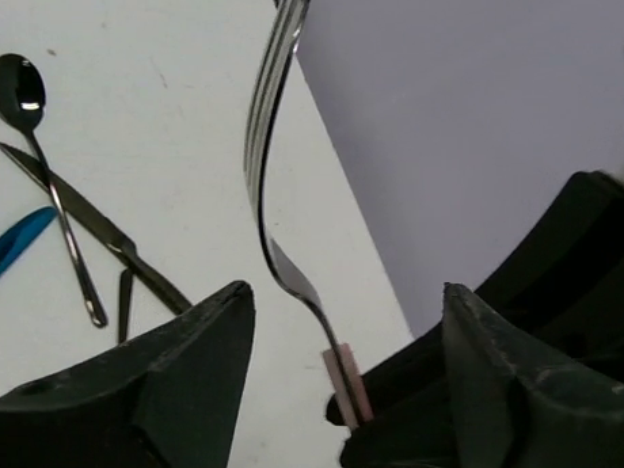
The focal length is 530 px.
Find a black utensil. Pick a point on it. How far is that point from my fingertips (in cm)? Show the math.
Where the fingertips would meet: at (346, 293), depth ≈ 14.9 cm
Black utensil: at (15, 79), depth ≈ 37.9 cm
Forward = object depth - fingertip depth = 37.9 - 14.9 = 23.0 cm
Right of the fingertips ≈ -24.7 cm
Down from the fingertips ≈ -12.7 cm
Straight-line distance = √(forward² + right² + down²) = √(23.0² + (-24.7)² + (-12.7)²) = 36.1 cm
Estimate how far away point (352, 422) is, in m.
0.17
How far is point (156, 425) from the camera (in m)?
0.08
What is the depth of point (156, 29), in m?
0.55
